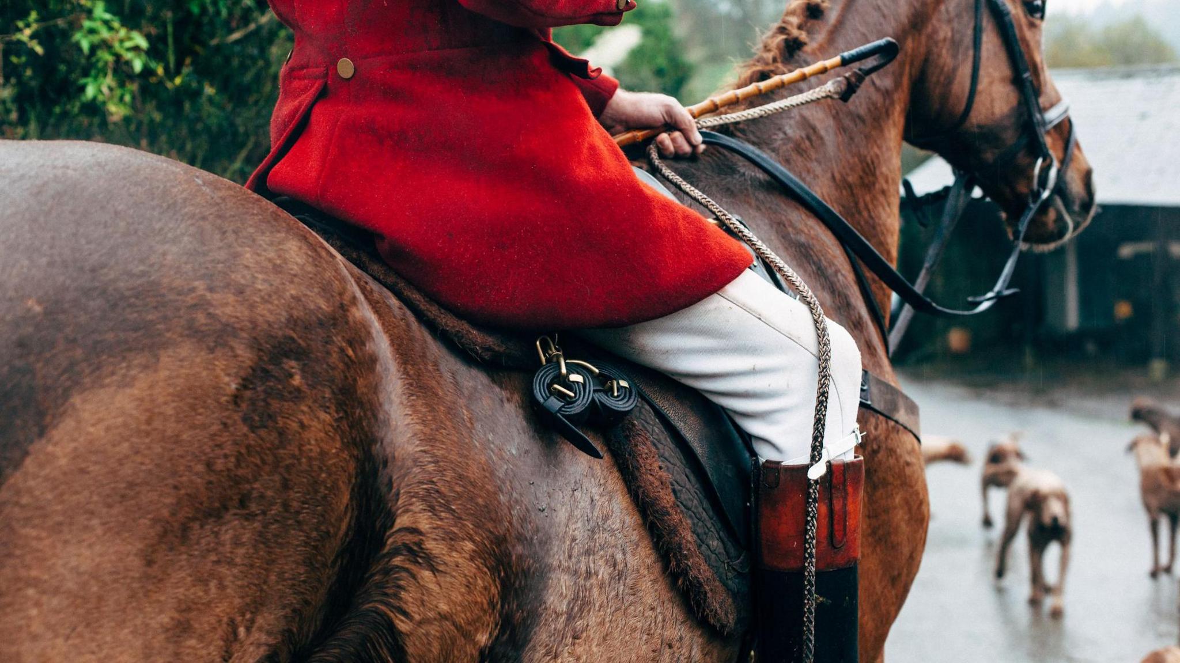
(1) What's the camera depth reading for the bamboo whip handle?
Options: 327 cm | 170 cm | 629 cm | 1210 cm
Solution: 170 cm
